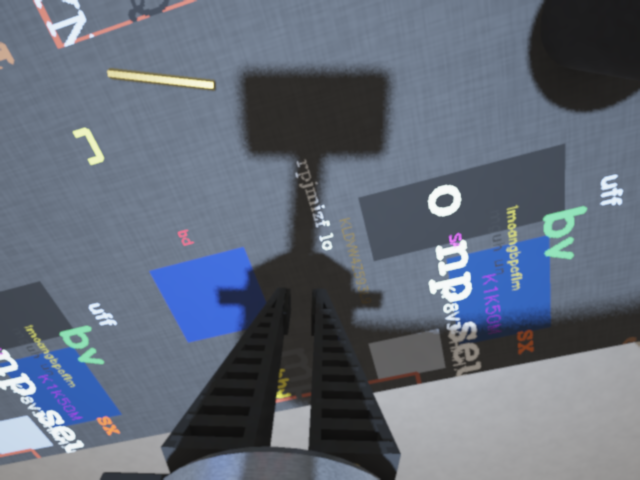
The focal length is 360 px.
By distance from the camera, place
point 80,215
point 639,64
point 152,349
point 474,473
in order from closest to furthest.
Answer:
point 639,64 → point 80,215 → point 152,349 → point 474,473

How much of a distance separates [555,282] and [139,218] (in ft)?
0.847

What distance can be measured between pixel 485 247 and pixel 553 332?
8.6 centimetres

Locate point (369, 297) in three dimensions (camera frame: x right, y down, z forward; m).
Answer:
(0.032, 0.037, 0.232)

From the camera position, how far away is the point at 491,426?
1.636 meters

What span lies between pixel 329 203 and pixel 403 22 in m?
0.095

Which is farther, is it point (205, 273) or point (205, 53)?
point (205, 273)

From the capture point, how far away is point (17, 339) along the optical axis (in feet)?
0.816

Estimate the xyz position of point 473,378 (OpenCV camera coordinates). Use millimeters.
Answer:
(649, 586, 1516)

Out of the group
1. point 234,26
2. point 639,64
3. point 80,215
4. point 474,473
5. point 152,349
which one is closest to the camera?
point 639,64

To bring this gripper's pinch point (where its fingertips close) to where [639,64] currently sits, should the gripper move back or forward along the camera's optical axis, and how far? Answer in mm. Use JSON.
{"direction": "back", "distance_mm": 46}

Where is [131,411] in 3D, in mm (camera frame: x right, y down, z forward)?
(-146, 133, 277)

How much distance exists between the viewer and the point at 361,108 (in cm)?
18.4

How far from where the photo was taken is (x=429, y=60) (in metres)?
0.174

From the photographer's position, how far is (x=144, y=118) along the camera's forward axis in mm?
187

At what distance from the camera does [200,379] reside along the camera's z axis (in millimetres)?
263

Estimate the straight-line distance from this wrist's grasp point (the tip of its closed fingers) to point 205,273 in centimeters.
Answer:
8.8

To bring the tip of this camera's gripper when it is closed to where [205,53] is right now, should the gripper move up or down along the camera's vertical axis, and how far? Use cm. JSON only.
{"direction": "up", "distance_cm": 11.8}

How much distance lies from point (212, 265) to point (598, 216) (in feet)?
0.756

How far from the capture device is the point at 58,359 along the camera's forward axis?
25.6 cm

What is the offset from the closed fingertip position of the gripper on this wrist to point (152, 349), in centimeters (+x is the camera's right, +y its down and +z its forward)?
(-10.9, 5.0, 8.7)

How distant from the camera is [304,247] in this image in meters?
0.217

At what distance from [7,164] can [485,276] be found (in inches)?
11.21

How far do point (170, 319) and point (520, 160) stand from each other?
9.25 inches

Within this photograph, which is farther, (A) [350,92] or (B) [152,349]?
(B) [152,349]

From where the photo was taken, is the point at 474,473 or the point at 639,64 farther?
the point at 474,473

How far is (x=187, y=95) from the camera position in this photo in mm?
182
